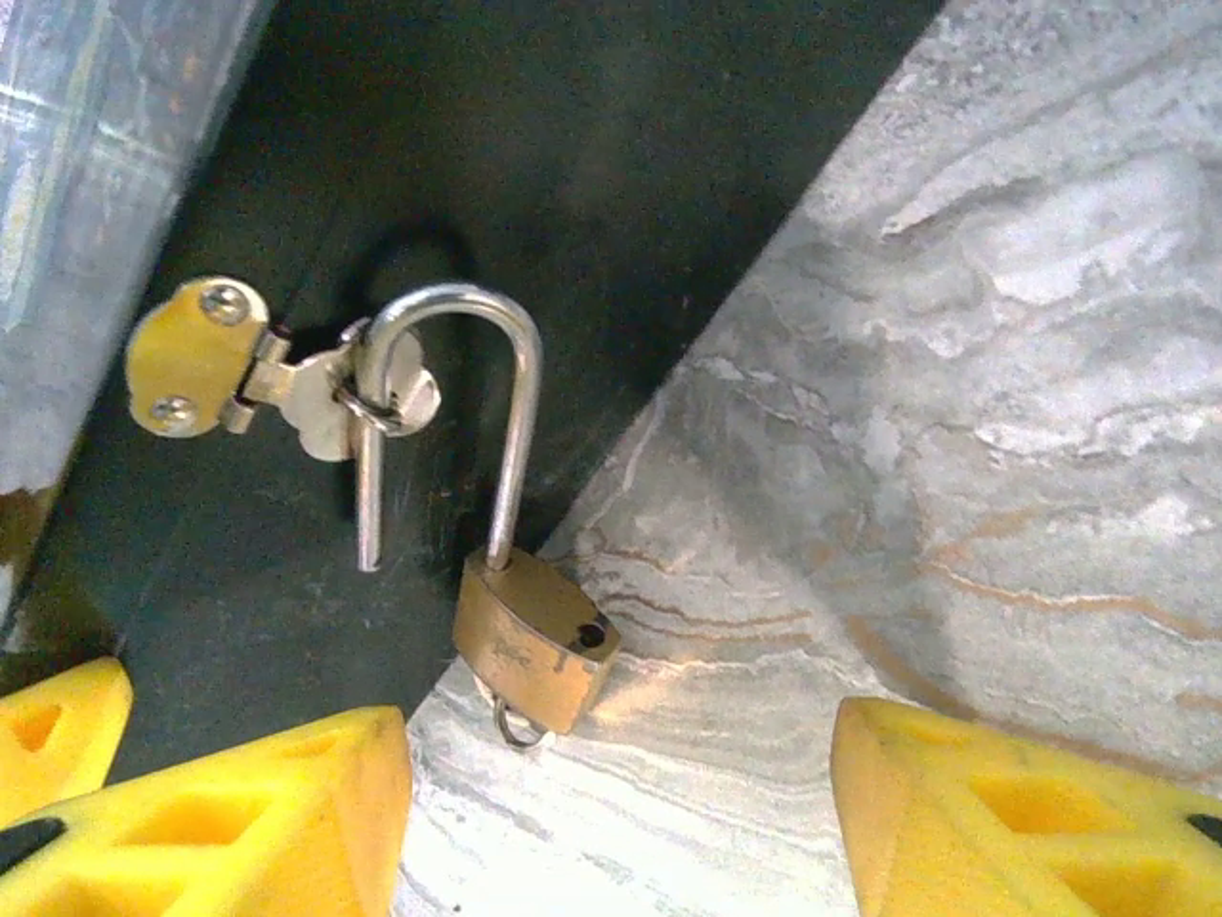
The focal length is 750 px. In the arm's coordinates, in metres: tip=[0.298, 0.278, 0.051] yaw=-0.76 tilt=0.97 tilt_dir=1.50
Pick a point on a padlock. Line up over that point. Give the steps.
Padlock: at (531, 635)
Spot straight below the gripper: (764, 721)
Offset right in the picture ≈ -0.028 m
Offset up in the picture ≈ 0.013 m
Picture right, in the arm's axes = (cos(yaw), sin(yaw)) = (cos(-0.76), sin(-0.76)) = (0.725, -0.689)
Picture up, in the arm's axes = (-sin(yaw), cos(yaw)) = (0.689, 0.725)
Move = offset right × picture right + offset up × picture up = -0.028 × (0.725, -0.689) + 0.013 × (0.689, 0.725) = (-0.011, 0.029) m
Goal = tip + move = (0.298, 0.278) + (-0.011, 0.029) = (0.287, 0.307) m
Length of the move = √((-0.011)² + 0.029²) = 0.031 m
Already lined up (within 0.02 m)? 0.031 ≥ 0.02, so no
